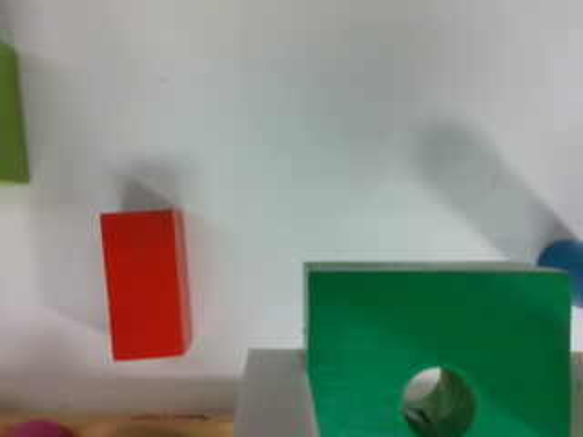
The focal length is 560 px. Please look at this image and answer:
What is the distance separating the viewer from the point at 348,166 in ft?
0.841

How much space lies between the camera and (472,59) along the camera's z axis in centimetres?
25.6

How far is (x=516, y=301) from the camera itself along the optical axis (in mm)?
107

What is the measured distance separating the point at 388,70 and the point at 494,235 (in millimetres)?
90

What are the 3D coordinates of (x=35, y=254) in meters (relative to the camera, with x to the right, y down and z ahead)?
(-0.115, 0.017, 0.252)

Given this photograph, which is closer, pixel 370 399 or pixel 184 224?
pixel 370 399

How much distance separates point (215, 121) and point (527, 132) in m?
0.143

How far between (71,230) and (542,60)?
0.227 metres

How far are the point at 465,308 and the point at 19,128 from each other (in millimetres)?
213

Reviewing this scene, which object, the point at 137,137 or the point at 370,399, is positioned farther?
the point at 137,137

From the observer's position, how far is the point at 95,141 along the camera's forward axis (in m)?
0.252

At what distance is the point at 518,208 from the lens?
10.21 inches

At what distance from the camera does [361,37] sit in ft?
0.835

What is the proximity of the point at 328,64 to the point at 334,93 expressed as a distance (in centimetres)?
1.3

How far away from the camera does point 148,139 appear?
25.3cm

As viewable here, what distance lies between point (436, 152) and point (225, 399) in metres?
0.149

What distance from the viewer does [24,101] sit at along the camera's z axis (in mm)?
250

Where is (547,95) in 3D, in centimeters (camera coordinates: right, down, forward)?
(11.6, -5.6, 25.8)

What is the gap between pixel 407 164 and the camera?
0.257m

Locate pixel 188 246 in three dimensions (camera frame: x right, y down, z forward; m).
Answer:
(-0.048, 0.013, 0.255)
